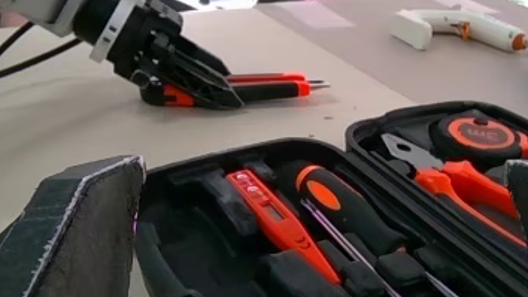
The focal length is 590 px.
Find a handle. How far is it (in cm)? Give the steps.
Location: (318, 184)
Opposite edges: (334, 223), (360, 194)
Size in the image = √((360 − 334)² + (223 − 194)²) = 39 px
Actual size ≈ 2.2 cm
Depth = focal length × actual size ÷ size in the image = 590 × 2.2 ÷ 39 = 33.3 cm
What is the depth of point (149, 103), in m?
0.46
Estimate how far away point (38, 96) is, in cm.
46.7
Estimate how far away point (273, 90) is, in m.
0.48
